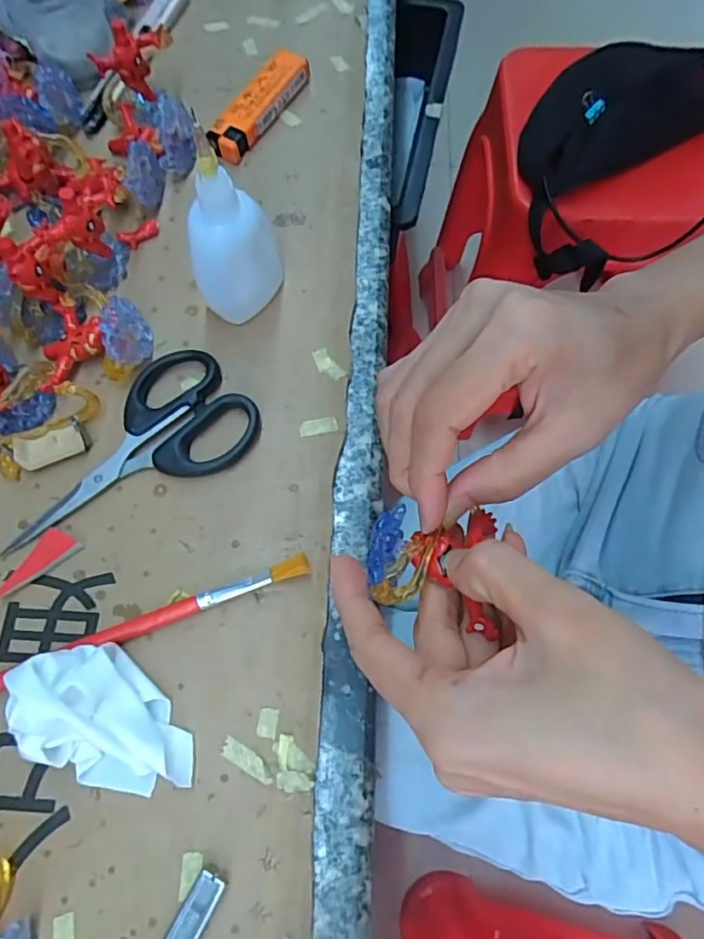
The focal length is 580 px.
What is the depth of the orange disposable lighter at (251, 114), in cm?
33.8
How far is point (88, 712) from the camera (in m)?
0.20
